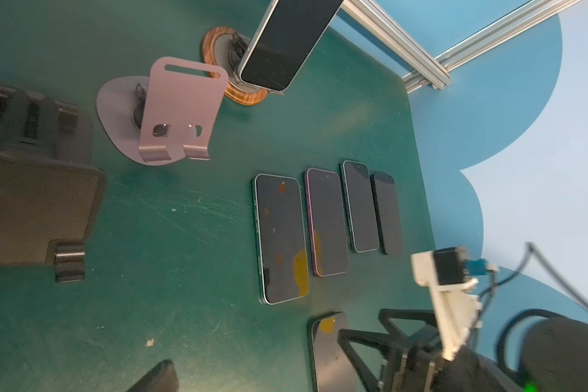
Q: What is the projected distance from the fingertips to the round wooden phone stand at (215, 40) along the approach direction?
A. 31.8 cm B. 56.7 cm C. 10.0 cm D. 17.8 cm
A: A
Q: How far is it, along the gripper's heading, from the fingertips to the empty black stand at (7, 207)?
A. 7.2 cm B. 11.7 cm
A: A
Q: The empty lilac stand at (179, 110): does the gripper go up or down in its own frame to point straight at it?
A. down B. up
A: B
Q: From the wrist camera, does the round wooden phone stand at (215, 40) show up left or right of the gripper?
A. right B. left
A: B
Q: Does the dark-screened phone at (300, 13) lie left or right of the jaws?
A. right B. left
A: B
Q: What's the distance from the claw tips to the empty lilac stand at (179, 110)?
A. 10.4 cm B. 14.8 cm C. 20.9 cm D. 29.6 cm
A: C
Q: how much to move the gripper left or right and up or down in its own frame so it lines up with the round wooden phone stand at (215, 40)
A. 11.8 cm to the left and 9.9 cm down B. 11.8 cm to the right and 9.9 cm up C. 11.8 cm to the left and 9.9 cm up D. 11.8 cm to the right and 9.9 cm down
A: C
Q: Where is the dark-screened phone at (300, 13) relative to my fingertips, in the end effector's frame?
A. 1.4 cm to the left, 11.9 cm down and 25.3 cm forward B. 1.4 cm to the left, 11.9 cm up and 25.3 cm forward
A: B
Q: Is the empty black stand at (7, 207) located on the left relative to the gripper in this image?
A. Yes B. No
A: A
